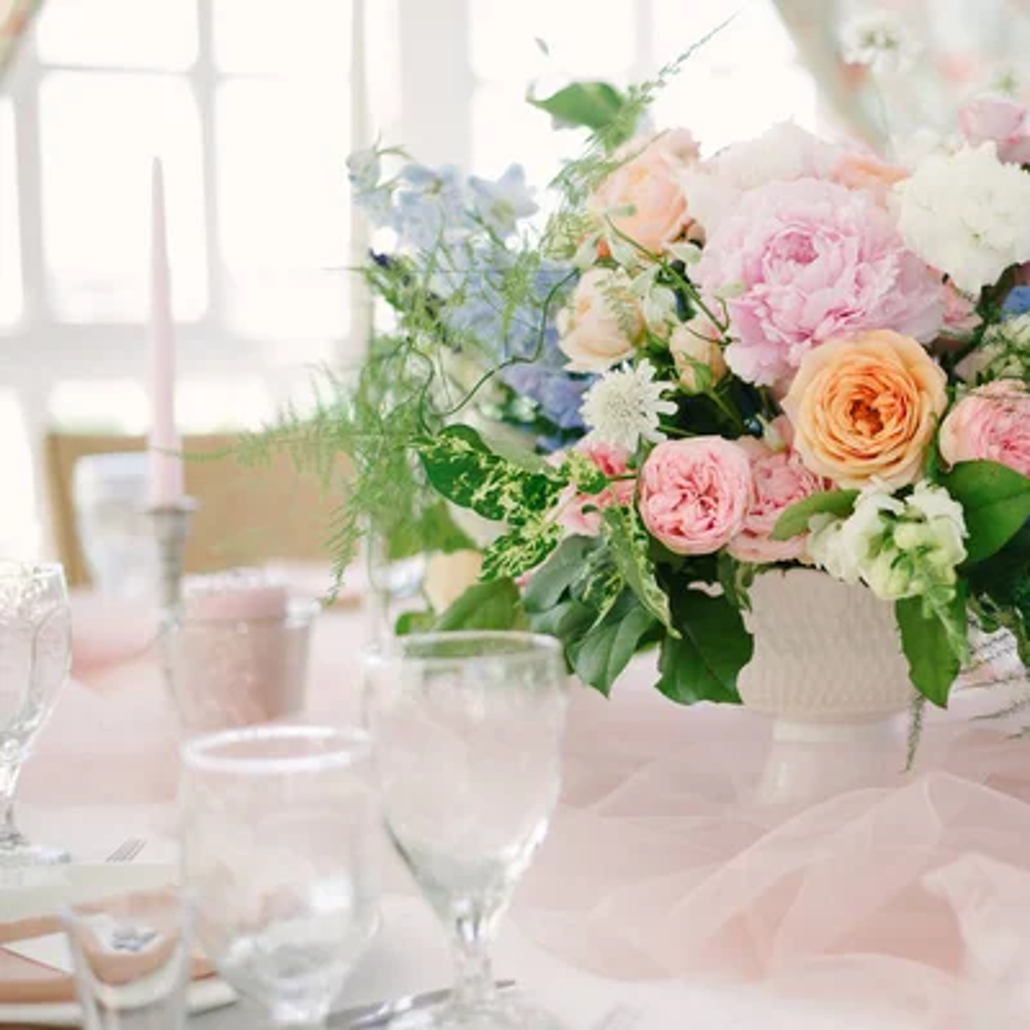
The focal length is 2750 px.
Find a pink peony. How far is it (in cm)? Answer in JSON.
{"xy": [812, 276], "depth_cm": 139.6}
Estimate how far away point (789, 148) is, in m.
1.48
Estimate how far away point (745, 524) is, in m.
1.40
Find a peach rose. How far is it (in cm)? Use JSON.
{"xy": [866, 408], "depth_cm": 137.2}
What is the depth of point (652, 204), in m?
1.50
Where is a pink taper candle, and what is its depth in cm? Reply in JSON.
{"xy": [160, 356], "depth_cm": 175.4}
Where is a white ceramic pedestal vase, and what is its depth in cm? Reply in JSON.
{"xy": [825, 683], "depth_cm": 146.2}
